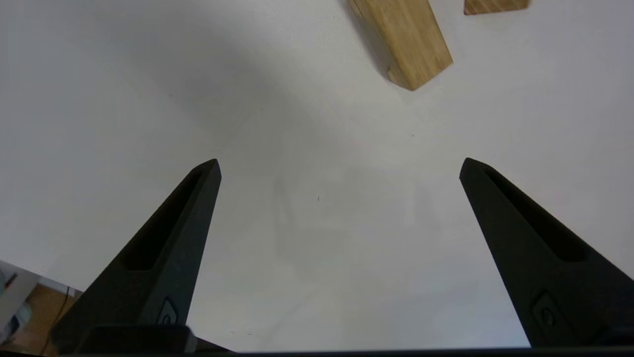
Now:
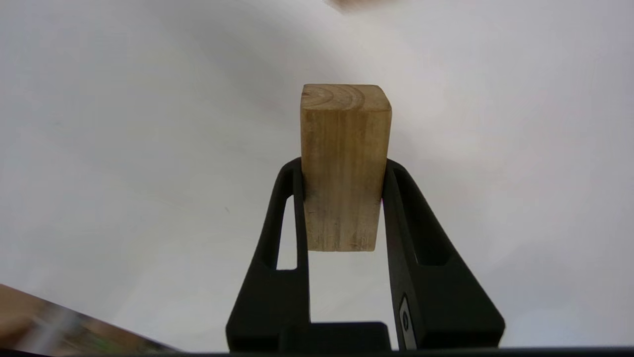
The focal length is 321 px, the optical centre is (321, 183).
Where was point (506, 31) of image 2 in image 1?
[582, 56]
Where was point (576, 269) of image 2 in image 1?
hidden
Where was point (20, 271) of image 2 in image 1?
[74, 261]
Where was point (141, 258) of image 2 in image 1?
[216, 247]
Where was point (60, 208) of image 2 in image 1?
[144, 190]
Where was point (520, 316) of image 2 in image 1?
hidden
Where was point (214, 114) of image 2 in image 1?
[334, 102]
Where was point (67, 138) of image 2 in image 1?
[176, 113]
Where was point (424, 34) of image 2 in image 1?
[524, 51]
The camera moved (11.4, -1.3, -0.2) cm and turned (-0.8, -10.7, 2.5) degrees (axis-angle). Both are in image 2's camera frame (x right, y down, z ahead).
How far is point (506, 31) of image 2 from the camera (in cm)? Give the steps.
Match in image 1: (582, 56)
Lens distortion: small
With the camera's turn undone = (582, 56) rotated by (0.8, 10.7, -2.5) degrees = (696, 9)
Disparity in x = 696 - 506 = 190 px
Pixels from centre = 696 - 321 = 375 px
Depth = (focal length * move right - pixels from centre * move ahead) / disparity = (321 * 11.4 - 375 * (-0.2)) / 190 = (3659.4 - (-75)) / 190 = 3734.4 / 190 = 19.7 cm
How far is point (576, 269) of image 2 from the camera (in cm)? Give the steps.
Match in image 1: hidden, so can't triangulate
Depth: about 29.8 cm
